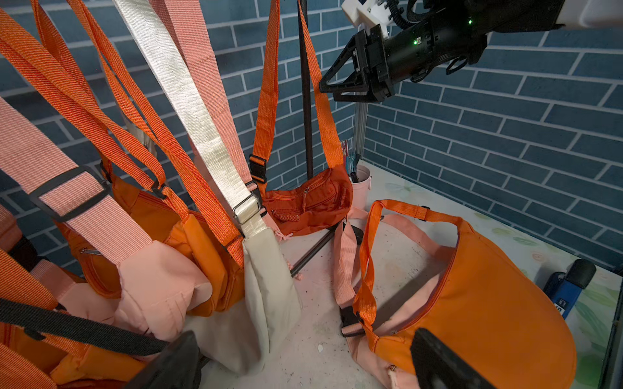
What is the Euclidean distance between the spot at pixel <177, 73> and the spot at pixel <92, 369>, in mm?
The actual distance between the spot at pixel <177, 73> and the spot at pixel <92, 369> is close to 287 mm.

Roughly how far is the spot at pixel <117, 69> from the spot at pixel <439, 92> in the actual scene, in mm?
distance from the spot at pixel <117, 69> to the spot at pixel <439, 92> is roughly 692 mm

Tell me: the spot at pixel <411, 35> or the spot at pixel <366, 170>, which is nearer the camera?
Of the spot at pixel <411, 35> and the spot at pixel <366, 170>, nearest the camera position is the spot at pixel <411, 35>.

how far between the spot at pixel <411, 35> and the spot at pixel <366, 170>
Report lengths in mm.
Straight-line distance, the spot at pixel <411, 35> to the spot at pixel <366, 170>: 325 mm.

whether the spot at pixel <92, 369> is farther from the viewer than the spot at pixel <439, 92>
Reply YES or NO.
NO

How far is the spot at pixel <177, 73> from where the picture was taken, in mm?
From the viewpoint of this photo, the spot at pixel <177, 73> is 215 mm away.

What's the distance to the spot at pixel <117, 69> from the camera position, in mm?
The camera sees the spot at pixel <117, 69> at a depth of 211 mm.

